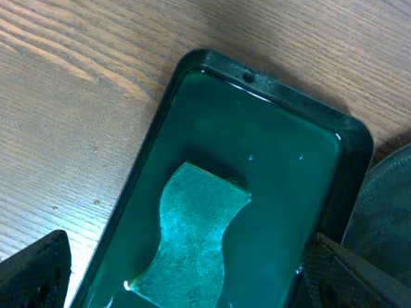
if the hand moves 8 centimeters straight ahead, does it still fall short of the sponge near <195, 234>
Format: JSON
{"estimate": true}

